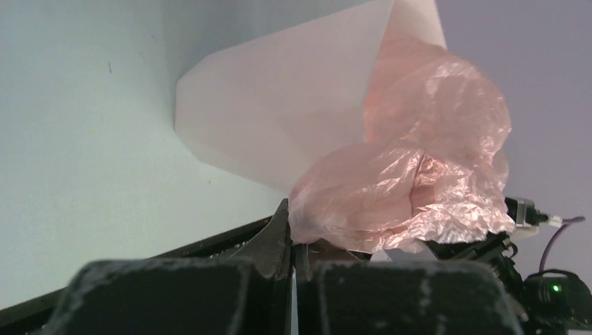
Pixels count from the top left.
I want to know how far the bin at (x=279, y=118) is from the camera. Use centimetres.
I'd say 25.6cm.

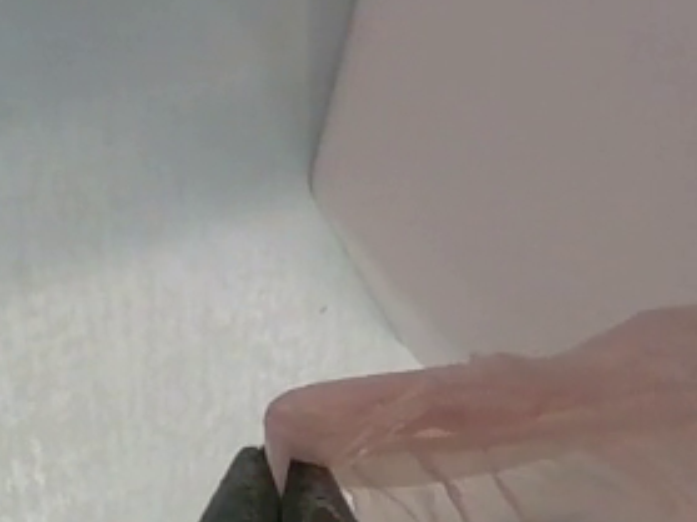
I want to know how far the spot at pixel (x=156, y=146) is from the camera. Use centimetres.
I'd say 18.2cm.

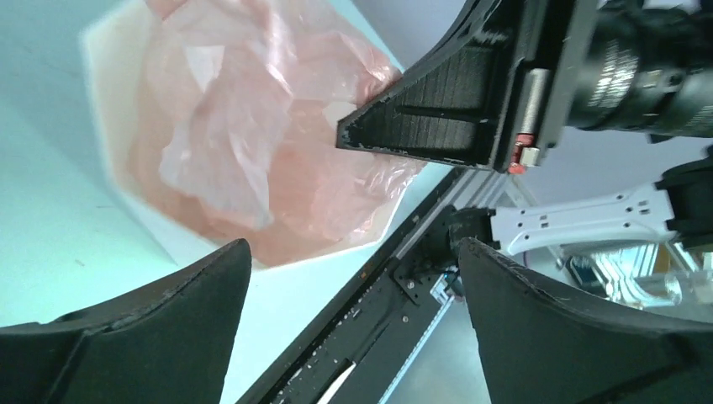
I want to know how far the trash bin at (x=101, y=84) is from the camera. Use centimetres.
I'd say 19.0cm.

